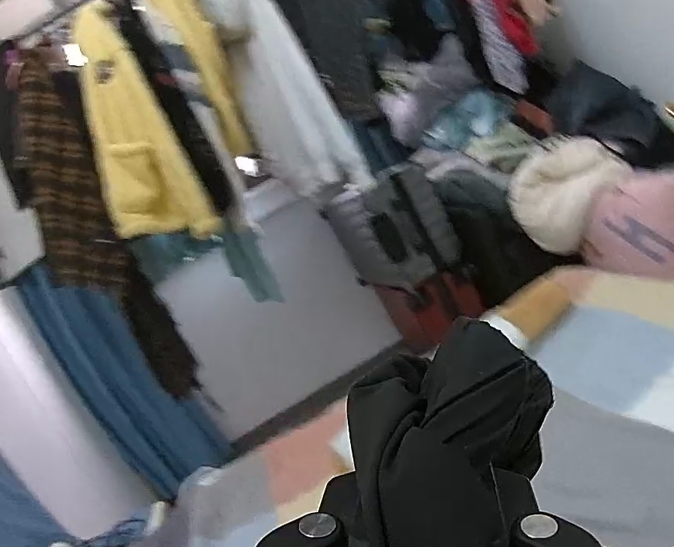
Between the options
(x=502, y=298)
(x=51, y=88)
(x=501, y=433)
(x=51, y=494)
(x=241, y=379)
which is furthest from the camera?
(x=241, y=379)

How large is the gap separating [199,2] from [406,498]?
1.30m

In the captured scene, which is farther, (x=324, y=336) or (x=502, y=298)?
(x=324, y=336)

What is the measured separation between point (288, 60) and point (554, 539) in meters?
1.15

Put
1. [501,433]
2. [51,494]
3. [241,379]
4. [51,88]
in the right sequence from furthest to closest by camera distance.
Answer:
[241,379] > [51,494] > [51,88] > [501,433]

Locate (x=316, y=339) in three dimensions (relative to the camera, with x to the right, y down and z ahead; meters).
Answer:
(-0.097, 0.299, 2.172)

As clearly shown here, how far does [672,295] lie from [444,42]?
1346mm

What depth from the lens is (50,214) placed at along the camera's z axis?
2.998ft

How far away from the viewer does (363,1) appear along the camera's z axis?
3.640 ft

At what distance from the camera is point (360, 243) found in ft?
6.06

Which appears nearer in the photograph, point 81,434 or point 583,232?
point 583,232

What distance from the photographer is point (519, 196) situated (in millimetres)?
1473

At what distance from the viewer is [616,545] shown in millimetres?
306

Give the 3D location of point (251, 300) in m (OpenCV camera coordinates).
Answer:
(-0.381, 0.115, 2.084)

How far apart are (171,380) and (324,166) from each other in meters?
0.70

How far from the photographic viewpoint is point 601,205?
124.0cm

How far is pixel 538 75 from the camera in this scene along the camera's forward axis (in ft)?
4.72

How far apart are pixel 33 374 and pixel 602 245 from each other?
203.4 cm

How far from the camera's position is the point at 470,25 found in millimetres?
1332

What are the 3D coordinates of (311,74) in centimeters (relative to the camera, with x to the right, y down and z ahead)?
(-7.2, -46.1, 104.6)

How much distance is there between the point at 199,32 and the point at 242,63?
0.17 meters

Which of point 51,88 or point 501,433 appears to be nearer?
point 501,433

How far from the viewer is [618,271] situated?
1.26 m
